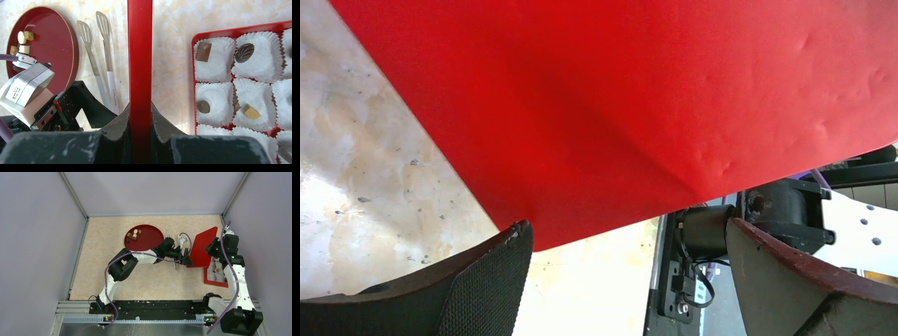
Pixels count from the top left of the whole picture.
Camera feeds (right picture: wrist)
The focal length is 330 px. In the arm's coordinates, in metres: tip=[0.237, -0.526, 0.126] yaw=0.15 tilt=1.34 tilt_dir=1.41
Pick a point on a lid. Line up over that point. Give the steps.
Lid: pixel (644, 99)
Going straight down, the gripper lands at: (598, 231)
Gap right in the image ≈ -0.027 m (measured parallel to the ground, though from here the point appears right of the landing spot)
Gap up in the image ≈ 0.043 m
Image right, in the arm's axes = (cos(yaw), sin(yaw)) = (cos(0.15), sin(0.15)) = (0.989, 0.149)
Image up, in the arm's axes = (-sin(yaw), cos(yaw)) = (-0.149, 0.989)
Move = gap right × image right + gap up × image up = -0.027 × (0.989, 0.149) + 0.043 × (-0.149, 0.989) = (-0.033, 0.039) m
New position = tip + move = (0.237, -0.526) + (-0.033, 0.039) = (0.204, -0.487) m
Distance to move = √((-0.033)² + 0.039²) = 0.051 m
Lined up to begin with (within 0.02 m)? 0.051 ≥ 0.02, so no
